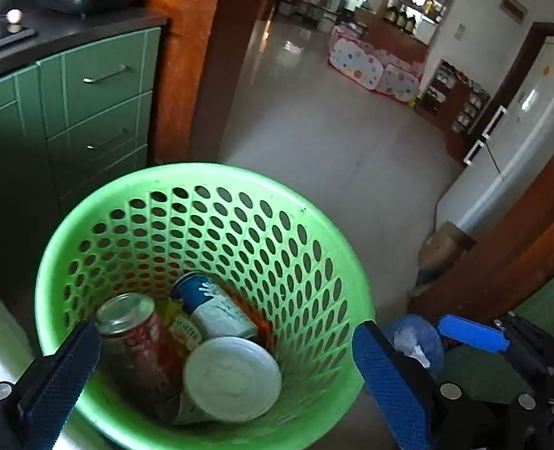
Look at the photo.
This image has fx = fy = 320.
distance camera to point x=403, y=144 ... 261.6 cm
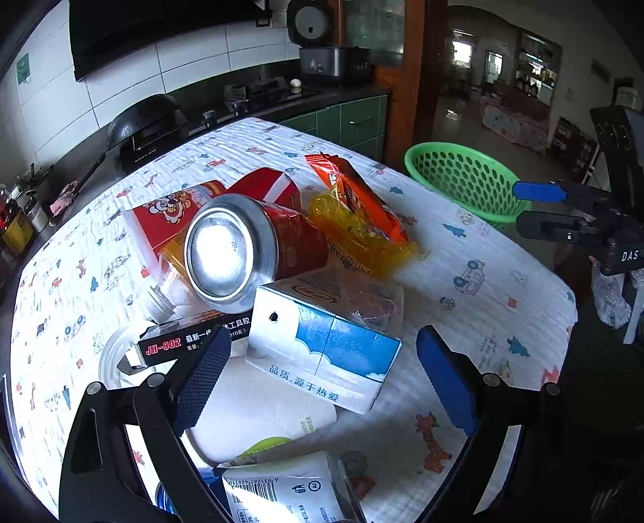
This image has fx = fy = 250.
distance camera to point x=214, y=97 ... 87.6 cm
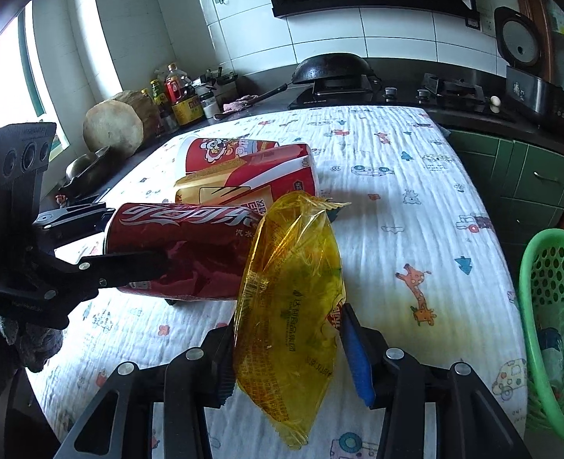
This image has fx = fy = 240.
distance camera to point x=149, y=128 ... 79.2 cm
